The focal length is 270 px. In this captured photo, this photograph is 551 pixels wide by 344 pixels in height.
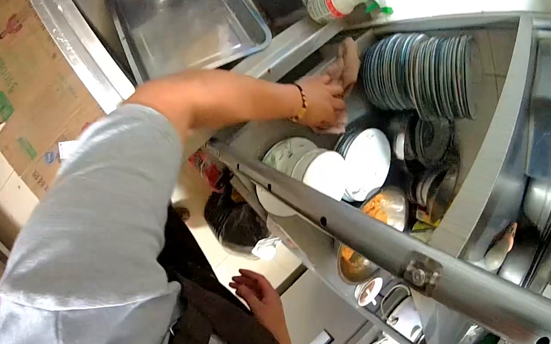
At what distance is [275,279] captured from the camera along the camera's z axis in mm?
1825

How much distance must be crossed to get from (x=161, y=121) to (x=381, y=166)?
1.662ft

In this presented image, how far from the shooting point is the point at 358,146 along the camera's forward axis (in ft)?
1.803

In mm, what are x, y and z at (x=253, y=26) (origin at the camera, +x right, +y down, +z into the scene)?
(-48, -318, 524)

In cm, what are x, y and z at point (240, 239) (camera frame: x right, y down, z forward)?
(-14.3, 28.0, 108.3)

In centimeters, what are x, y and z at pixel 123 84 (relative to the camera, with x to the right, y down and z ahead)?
(-26.5, -14.8, 39.3)

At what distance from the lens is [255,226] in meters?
1.067

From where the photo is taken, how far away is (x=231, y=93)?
0.294 m

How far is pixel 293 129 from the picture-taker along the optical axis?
1.806 ft

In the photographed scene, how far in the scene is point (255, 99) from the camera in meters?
0.329

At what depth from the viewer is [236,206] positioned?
1.118m

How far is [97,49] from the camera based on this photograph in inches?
13.81

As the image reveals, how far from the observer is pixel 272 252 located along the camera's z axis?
1051 mm
